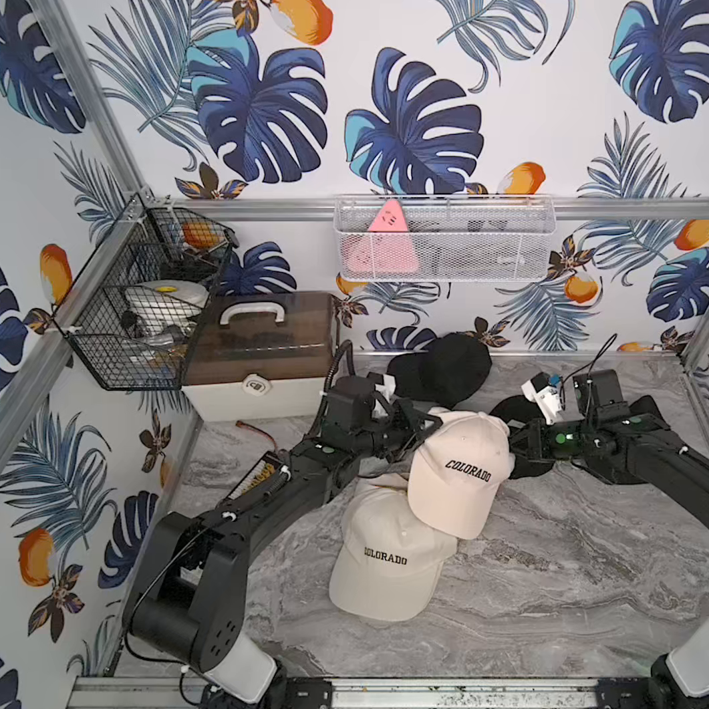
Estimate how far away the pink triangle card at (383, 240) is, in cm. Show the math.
Edge pixels: (383, 206), (383, 274)
True size ≈ 11.9 cm
Size in pixels = 274 - 206 = 68 px
Focal length ≈ 500 px
Distance from the camera = focal length × true size / size in pixels = 500 × 11.9 / 68 = 87.5 cm
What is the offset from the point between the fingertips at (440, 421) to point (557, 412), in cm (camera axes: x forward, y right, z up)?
-3.3, 19.1, 1.6
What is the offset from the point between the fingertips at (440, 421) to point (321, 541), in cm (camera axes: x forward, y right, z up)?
8.3, -22.2, -22.6
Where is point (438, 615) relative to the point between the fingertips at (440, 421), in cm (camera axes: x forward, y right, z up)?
0.0, -0.5, -33.2
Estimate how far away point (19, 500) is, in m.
0.667
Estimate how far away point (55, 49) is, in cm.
73.7
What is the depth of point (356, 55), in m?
0.766
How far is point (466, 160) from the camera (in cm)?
89.3
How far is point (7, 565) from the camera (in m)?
0.657
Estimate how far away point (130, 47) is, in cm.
75.8
